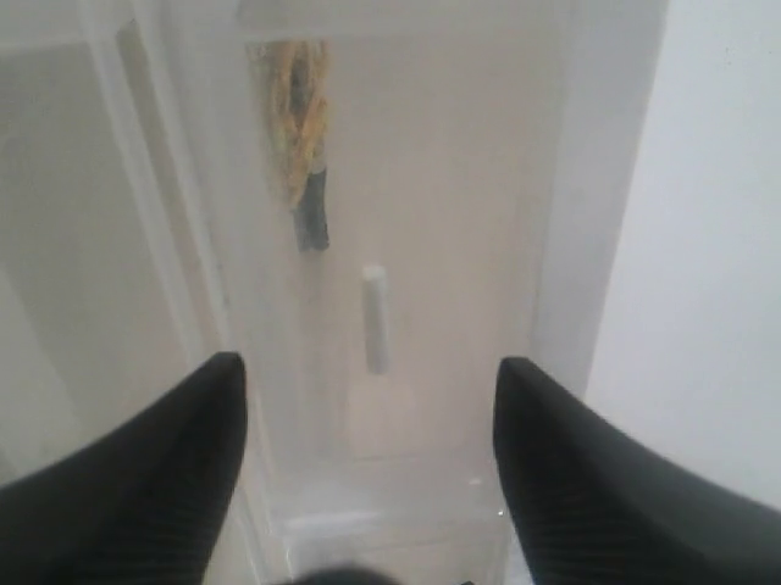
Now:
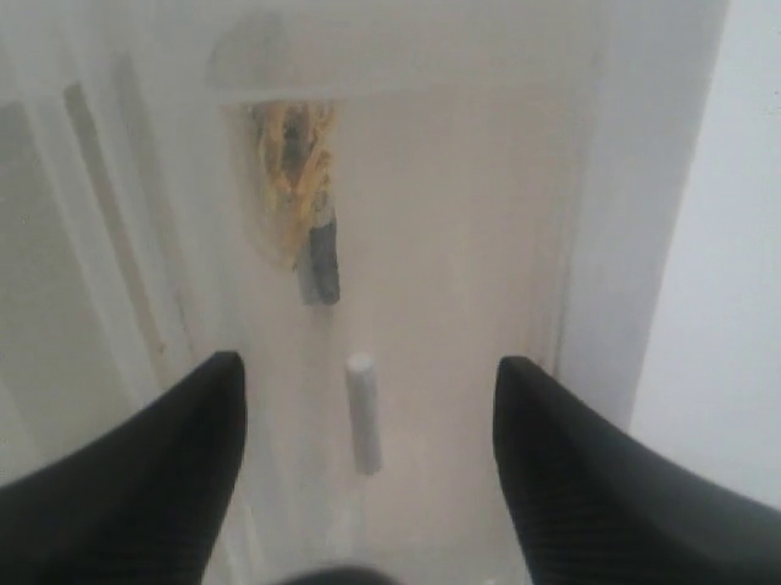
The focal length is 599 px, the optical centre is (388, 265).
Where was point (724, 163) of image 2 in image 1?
[680, 117]
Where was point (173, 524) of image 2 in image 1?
on the gripper
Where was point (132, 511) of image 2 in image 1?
on the gripper
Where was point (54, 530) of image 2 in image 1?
on the gripper
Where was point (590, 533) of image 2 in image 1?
on the gripper
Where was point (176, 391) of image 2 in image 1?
on the gripper
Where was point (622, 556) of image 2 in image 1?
on the gripper
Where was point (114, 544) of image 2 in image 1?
on the gripper
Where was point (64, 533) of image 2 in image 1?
on the gripper
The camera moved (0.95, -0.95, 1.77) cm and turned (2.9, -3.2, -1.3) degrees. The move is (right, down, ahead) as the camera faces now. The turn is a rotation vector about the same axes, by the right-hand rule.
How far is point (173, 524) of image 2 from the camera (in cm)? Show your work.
Match in image 1: it moves with the camera, so can't triangulate
Estimated depth ≈ 7.8 cm
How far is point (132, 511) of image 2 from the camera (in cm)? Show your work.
Match in image 1: it moves with the camera, so can't triangulate
Estimated depth ≈ 6.4 cm
